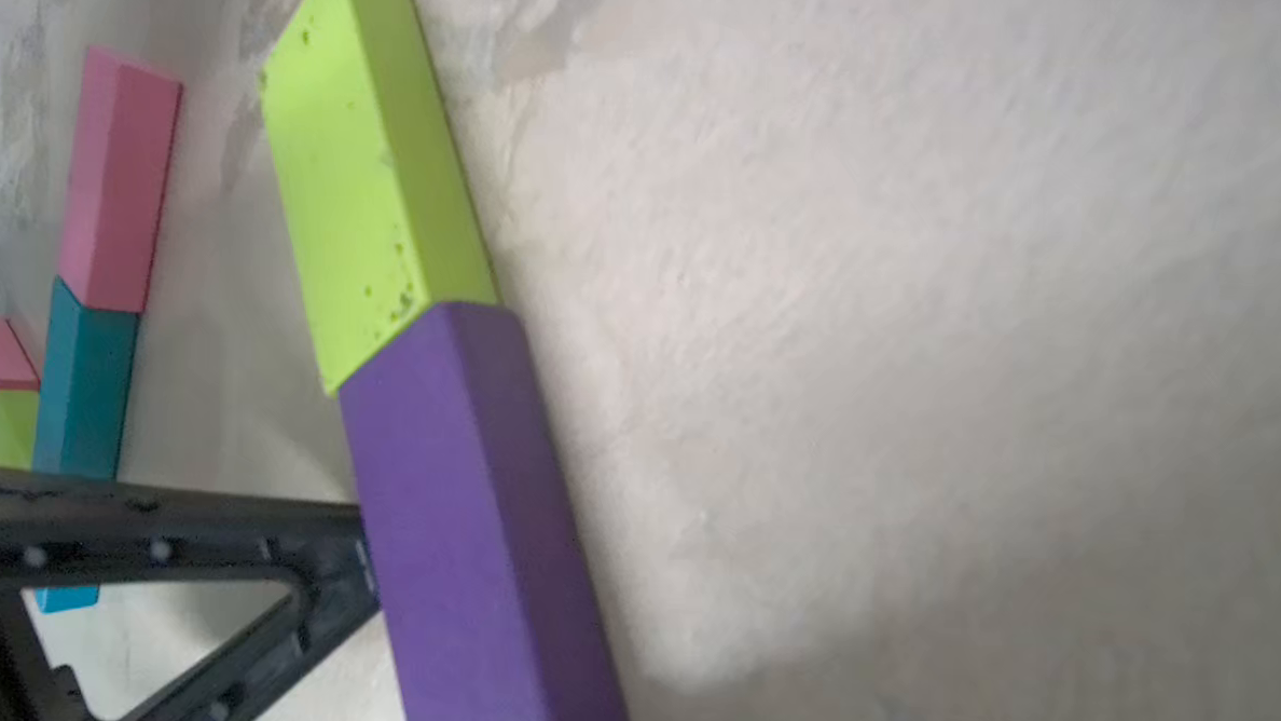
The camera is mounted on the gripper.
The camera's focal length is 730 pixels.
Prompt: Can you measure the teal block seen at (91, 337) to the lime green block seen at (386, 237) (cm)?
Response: 14.5 cm

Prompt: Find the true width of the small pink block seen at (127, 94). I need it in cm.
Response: 2.6 cm

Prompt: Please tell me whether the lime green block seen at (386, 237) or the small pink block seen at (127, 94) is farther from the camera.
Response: the small pink block

